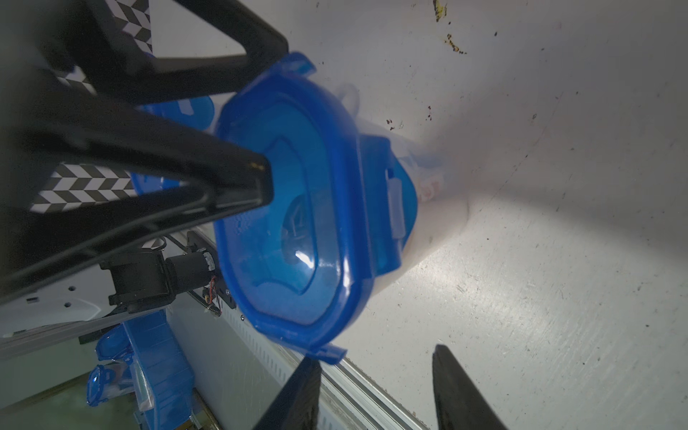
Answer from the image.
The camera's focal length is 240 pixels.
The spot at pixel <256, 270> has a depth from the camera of 99 mm.
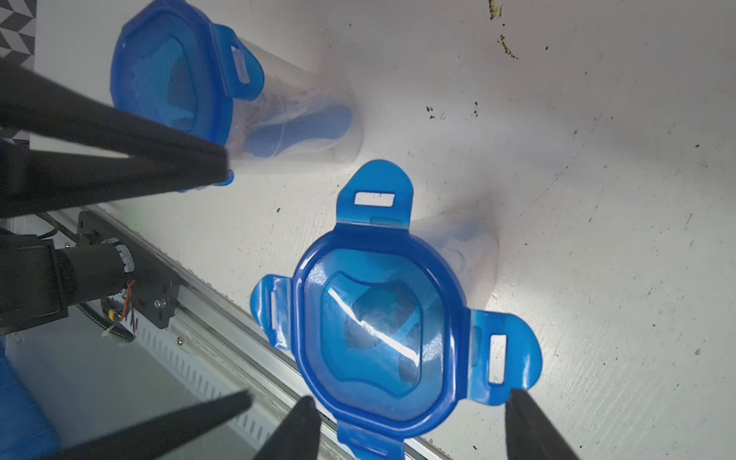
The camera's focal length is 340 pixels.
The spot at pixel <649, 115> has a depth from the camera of 198 mm.
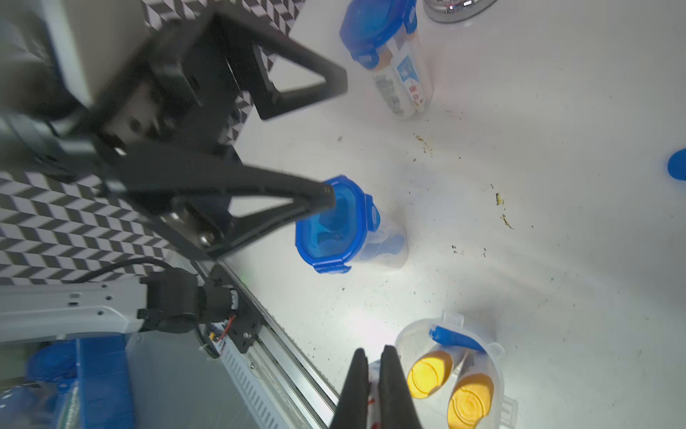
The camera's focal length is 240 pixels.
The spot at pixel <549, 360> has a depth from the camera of 241 mm.
